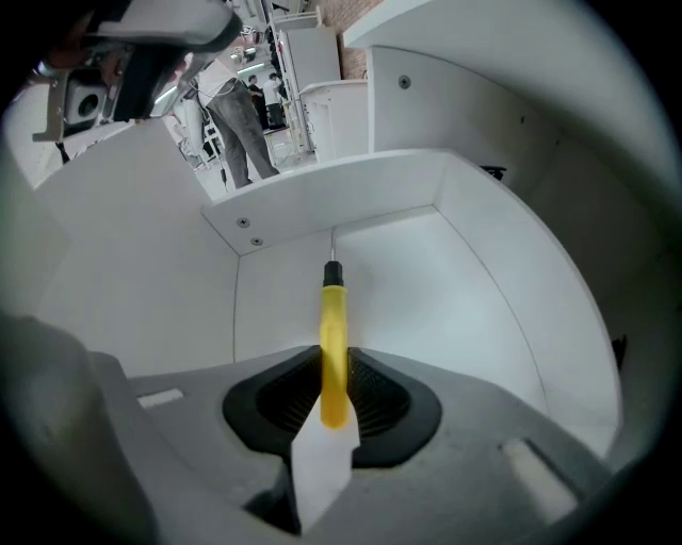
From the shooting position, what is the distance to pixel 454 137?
5.97 inches

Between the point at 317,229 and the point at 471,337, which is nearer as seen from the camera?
the point at 471,337

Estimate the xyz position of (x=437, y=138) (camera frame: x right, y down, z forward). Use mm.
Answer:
(127, -167, 151)

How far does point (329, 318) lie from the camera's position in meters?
0.110

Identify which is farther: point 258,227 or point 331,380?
point 258,227

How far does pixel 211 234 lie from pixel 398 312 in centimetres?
20.0

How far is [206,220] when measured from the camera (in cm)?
13.3

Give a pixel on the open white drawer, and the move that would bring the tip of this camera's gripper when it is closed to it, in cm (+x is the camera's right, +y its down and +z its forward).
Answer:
[426,278], offset (9.8, -4.5, 4.6)

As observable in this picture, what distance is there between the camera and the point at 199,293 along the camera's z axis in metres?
0.116

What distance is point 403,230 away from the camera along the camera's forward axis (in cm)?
18.5

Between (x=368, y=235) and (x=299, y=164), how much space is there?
176.1cm

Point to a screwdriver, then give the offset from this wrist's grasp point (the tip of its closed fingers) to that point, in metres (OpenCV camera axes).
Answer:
(333,342), offset (0.004, -0.004, -0.002)

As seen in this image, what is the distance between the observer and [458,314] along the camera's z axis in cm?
13.1

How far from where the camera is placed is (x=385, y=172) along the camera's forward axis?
149 mm

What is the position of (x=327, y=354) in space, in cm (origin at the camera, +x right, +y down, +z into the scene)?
(-0.7, 5.8, 10.3)

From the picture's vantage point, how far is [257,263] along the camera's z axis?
17.7 cm

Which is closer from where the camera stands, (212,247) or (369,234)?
(212,247)

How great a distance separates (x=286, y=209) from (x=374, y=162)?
0.098 m

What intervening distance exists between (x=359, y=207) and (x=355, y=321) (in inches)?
4.90
